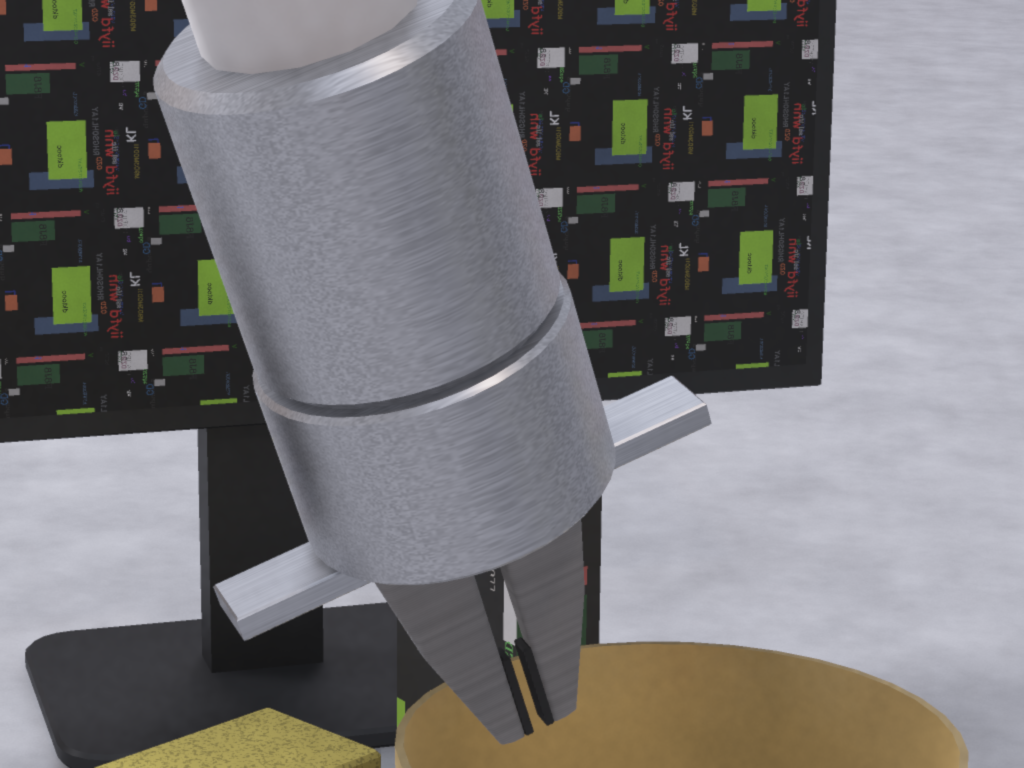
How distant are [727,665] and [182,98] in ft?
1.861

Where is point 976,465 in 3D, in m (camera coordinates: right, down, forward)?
(0.290, 0.051, 1.693)

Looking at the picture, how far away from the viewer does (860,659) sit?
53.43 inches

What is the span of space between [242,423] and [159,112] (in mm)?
152

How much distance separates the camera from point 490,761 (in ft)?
3.366

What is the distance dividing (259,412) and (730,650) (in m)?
0.316

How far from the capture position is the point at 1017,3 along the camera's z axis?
4.088 meters

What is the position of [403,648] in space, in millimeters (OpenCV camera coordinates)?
(-45, 109, 1121)

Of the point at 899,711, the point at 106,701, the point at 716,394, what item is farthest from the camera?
the point at 716,394

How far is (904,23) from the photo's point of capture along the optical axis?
3.840 m

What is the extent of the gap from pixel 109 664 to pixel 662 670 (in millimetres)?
368

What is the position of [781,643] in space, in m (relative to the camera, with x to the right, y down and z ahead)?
(0.137, 0.132, 1.378)

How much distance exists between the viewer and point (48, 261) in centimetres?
122.0

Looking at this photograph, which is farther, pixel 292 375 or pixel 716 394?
pixel 716 394

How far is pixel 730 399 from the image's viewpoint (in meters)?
1.841

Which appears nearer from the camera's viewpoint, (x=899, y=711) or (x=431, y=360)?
(x=431, y=360)

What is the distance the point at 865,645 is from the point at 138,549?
0.414m

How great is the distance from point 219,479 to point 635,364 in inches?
8.21

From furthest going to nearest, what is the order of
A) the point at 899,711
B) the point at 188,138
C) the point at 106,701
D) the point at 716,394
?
the point at 716,394 > the point at 106,701 > the point at 899,711 > the point at 188,138

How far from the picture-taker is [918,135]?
2.906 meters

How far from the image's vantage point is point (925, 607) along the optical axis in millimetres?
1434

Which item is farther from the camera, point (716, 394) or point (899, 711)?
point (716, 394)

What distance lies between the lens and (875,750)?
3.322 feet
